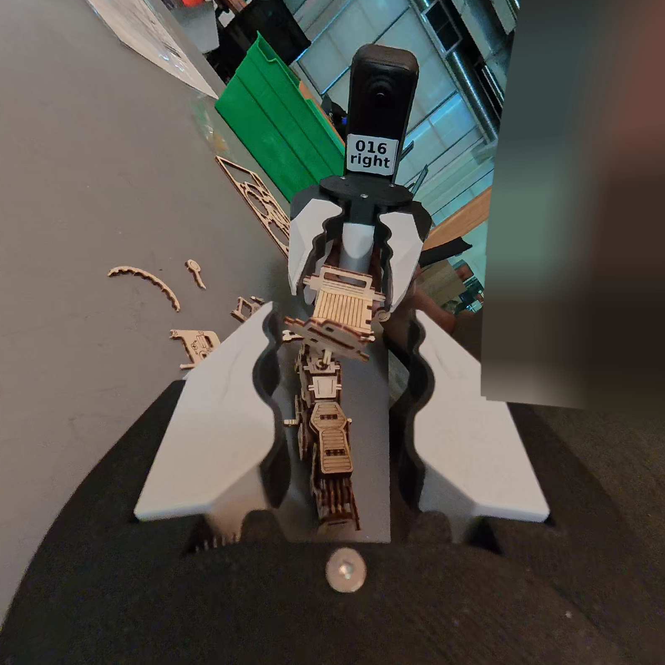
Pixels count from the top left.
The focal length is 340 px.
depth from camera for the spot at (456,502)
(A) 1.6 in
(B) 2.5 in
(B) 2.5 in
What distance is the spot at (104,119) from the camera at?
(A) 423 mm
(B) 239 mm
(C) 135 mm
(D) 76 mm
(B) 239 mm
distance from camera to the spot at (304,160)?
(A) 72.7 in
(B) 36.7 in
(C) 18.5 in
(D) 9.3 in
(C) 18.5 in
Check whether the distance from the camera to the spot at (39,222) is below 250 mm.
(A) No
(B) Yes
(B) Yes
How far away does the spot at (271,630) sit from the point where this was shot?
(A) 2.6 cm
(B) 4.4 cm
(B) 4.4 cm
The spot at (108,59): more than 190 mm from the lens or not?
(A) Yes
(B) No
(A) Yes
